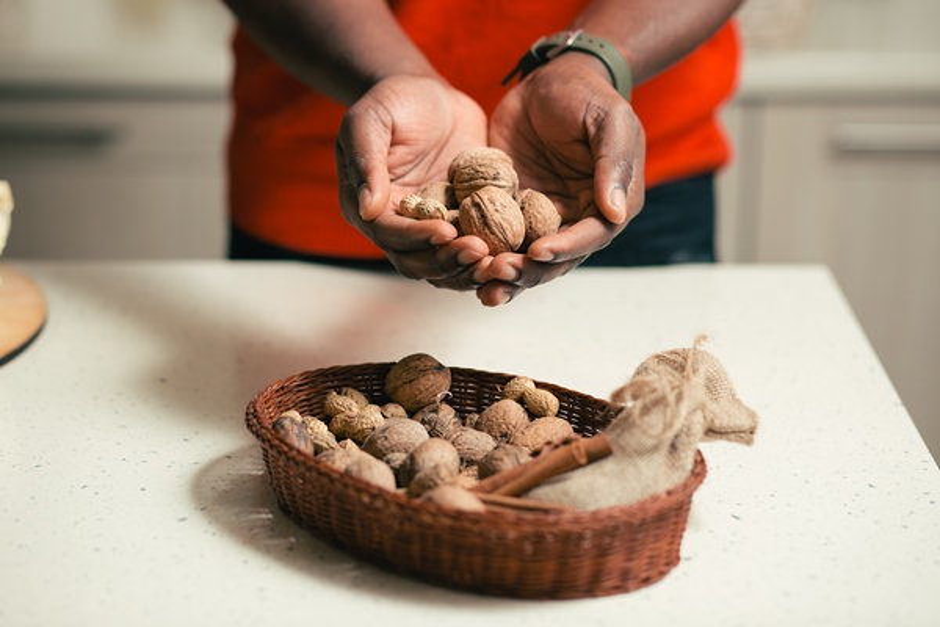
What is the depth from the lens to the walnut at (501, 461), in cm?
81.4
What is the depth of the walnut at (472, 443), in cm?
86.3
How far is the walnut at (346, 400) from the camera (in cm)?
93.3
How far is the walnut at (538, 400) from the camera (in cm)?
91.4
